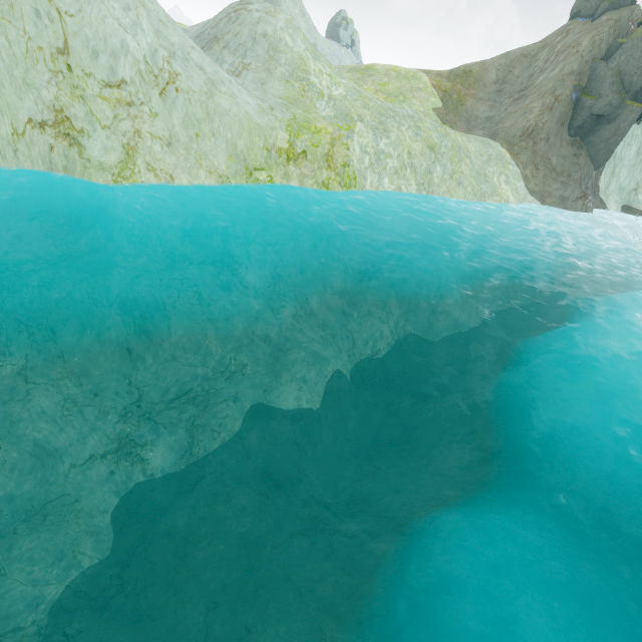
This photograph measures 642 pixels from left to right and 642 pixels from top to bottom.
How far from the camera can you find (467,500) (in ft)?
34.4

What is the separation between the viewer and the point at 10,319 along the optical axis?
11617mm

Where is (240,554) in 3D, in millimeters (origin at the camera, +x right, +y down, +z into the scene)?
(-2687, 7759, 10680)

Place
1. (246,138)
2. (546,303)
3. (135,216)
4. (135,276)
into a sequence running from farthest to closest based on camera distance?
(546,303) → (246,138) → (135,216) → (135,276)

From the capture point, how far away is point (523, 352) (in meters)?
16.7

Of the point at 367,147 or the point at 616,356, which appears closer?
the point at 616,356

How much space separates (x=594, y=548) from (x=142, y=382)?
1569 cm

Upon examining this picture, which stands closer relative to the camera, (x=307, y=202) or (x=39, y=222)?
(x=39, y=222)

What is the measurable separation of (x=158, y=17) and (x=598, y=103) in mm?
34542

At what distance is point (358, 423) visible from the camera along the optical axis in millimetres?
17422

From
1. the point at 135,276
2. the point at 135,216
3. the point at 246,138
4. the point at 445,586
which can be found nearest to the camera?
the point at 445,586

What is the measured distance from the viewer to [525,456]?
11508 millimetres

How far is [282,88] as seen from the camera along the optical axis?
68.8 feet

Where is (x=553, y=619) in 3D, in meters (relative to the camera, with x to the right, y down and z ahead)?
(4.71, 6.05, 6.51)

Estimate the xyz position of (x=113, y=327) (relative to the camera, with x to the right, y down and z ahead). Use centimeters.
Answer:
(-825, 26, 1278)

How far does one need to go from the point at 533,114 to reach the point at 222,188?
30581 mm

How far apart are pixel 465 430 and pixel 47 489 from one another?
1625 centimetres

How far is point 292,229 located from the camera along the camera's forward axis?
18.1 metres

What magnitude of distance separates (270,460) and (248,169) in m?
15.0

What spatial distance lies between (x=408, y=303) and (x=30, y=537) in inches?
755

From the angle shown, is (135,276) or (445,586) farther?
(135,276)

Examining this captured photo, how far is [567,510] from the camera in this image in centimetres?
937

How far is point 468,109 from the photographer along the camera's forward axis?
3344cm
